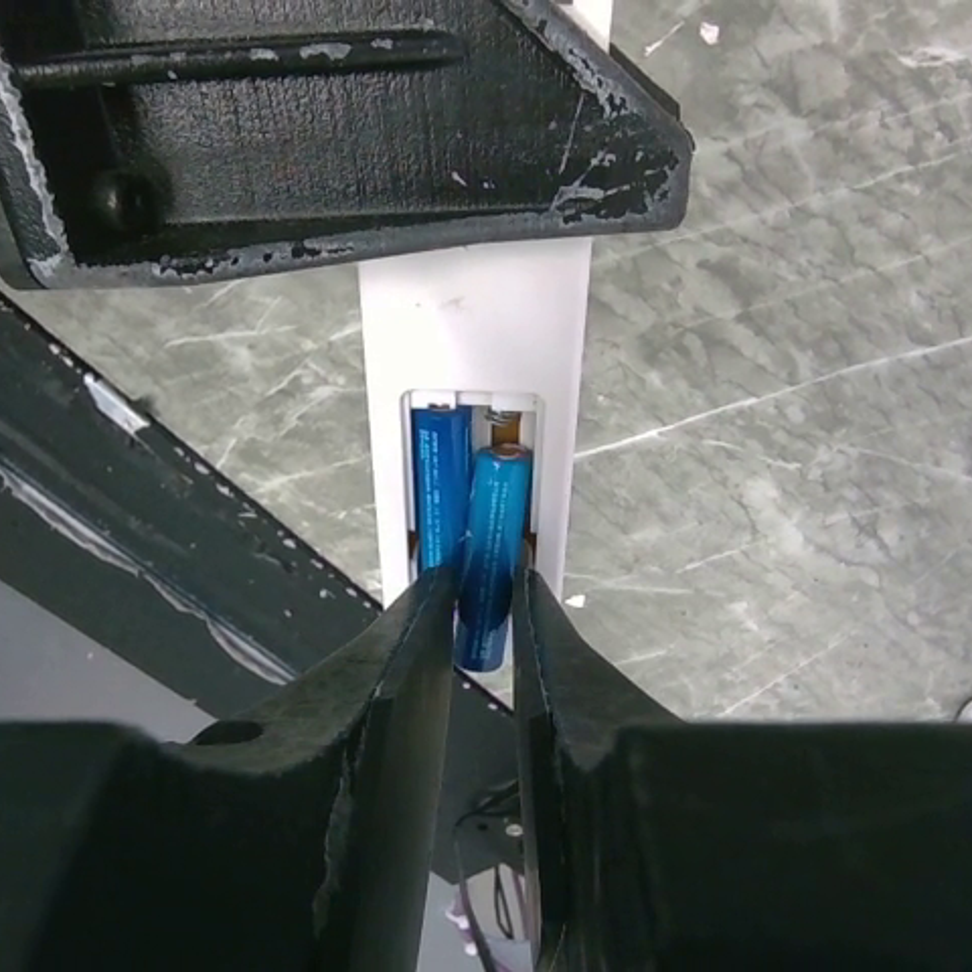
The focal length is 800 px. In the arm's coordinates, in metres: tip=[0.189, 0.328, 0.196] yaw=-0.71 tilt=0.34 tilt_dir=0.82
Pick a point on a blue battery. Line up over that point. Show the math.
Blue battery: at (503, 466)
Where the gripper would land: (478, 580)
Offset right in the image ≈ 0.005 m
Offset up in the image ≈ 0.024 m
Image right, in the arm's axes = (cos(yaw), sin(yaw)) = (cos(-0.71), sin(-0.71)) = (0.758, -0.652)
Image up, in the arm's axes = (-sin(yaw), cos(yaw)) = (0.652, 0.758)
Move = offset right · image right + offset up · image up = 0.005 · (0.758, -0.652) + 0.024 · (0.652, 0.758) = (0.019, 0.015) m
Target = tip + move = (0.189, 0.328) + (0.019, 0.015) = (0.208, 0.343) m
Length of the move = √(0.019² + 0.015²) = 0.024 m
Lined up before the move (within 0.02 m)? 0.024 ≥ 0.02, so no
